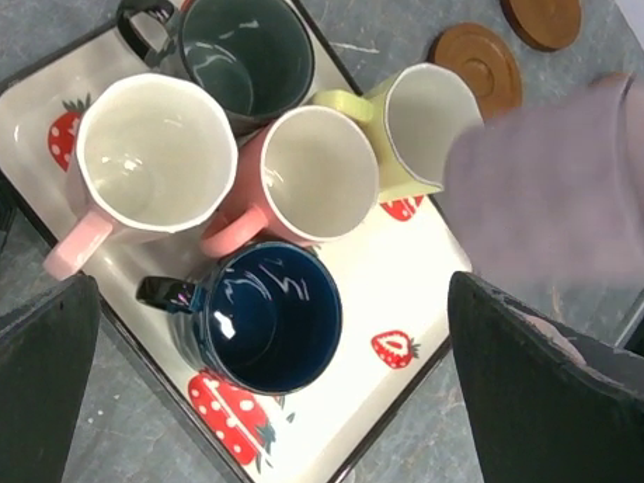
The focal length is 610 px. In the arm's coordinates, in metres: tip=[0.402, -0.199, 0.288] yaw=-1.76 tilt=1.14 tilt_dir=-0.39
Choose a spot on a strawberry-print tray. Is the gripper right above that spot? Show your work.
Strawberry-print tray: pixel (291, 442)
Where the gripper would land: (103, 321)
Offset right in the image: about 0.137 m
Offset up in the image: about -0.085 m
Image right, in the arm's axes = (cos(yaw), sin(yaw)) = (cos(-1.76), sin(-1.76)) = (-0.188, -0.982)
Image up, in the arm's axes = (-sin(yaw), cos(yaw)) = (0.982, -0.188)
Move = offset right * image right + offset up * image up = 0.137 * (-0.188, -0.982) + (-0.085) * (0.982, -0.188) = (-0.109, -0.119) m
New position = tip + move = (0.402, -0.199) + (-0.109, -0.119) = (0.293, -0.318) m
Distance to move = sqrt((-0.109)^2 + (-0.119)^2) = 0.161 m
Lined up (within 0.02 m)? 0.161 >= 0.02, so no
